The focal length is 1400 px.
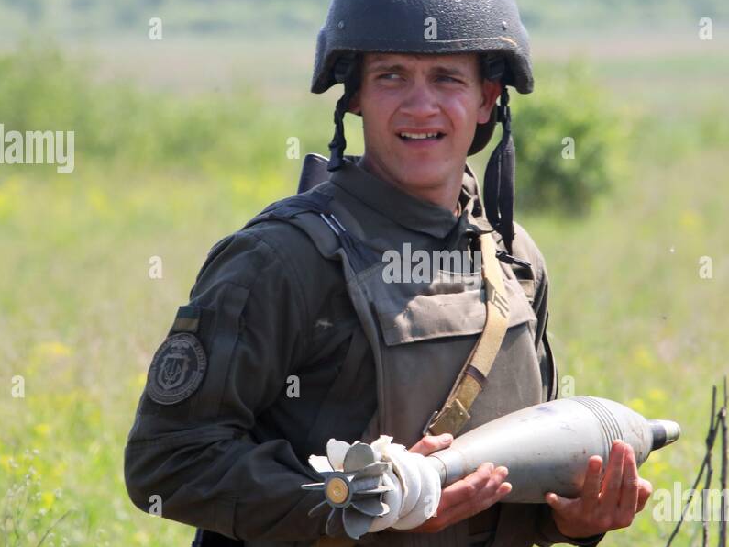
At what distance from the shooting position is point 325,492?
2.54 metres

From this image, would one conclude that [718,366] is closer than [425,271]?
No

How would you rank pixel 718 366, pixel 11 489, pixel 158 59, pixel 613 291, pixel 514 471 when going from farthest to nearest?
pixel 158 59 → pixel 613 291 → pixel 718 366 → pixel 11 489 → pixel 514 471

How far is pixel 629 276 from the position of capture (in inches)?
415

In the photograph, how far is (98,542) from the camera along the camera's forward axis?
4701mm

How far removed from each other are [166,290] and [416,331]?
7.07 meters

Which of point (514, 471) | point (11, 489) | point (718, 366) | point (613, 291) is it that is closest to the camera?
point (514, 471)

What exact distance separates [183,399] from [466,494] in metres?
0.57

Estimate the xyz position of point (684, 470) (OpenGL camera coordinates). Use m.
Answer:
(1.32, -0.81, -5.72)

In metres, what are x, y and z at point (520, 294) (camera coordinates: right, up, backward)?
(0.34, -0.05, -3.07)

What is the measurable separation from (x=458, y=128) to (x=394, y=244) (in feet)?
0.93

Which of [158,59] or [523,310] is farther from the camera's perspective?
[158,59]

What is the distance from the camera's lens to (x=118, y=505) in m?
5.80

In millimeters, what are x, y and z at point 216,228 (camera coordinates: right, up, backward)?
(-1394, 428, -13388)

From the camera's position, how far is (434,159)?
115 inches

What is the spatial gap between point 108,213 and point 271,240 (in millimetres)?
11602

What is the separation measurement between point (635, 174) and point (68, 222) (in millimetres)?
7831

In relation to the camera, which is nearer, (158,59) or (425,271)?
(425,271)

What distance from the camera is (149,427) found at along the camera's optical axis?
107 inches

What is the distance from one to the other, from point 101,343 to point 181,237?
518 centimetres

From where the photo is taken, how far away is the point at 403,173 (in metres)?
2.93

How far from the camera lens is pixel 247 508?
2.65 m

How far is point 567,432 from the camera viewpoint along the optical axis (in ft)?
9.03
